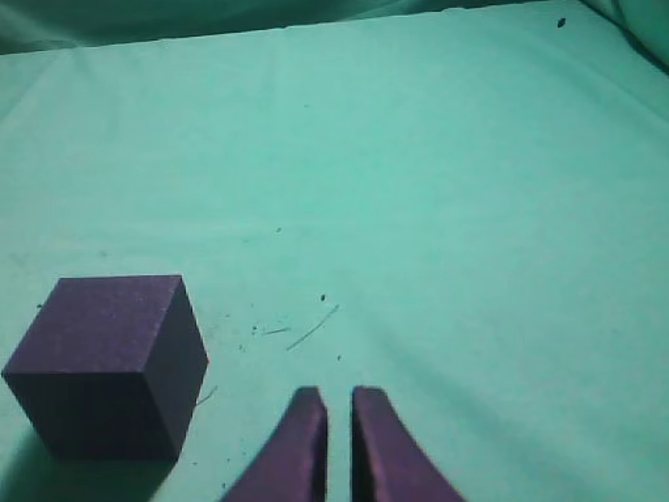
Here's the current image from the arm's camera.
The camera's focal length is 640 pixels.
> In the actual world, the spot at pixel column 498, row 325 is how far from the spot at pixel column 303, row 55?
365 mm
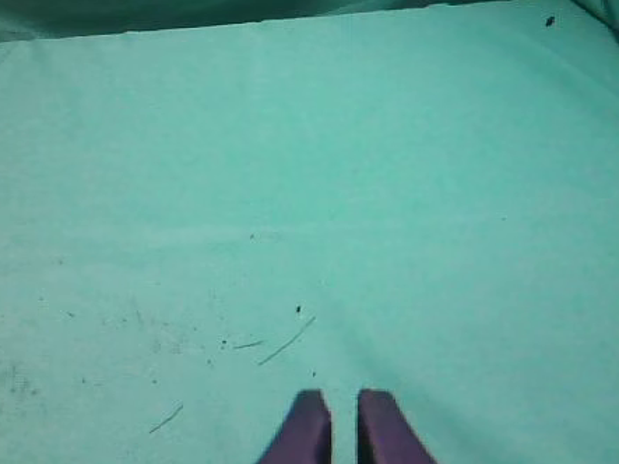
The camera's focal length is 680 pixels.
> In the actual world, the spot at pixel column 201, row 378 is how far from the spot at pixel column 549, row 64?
358 mm
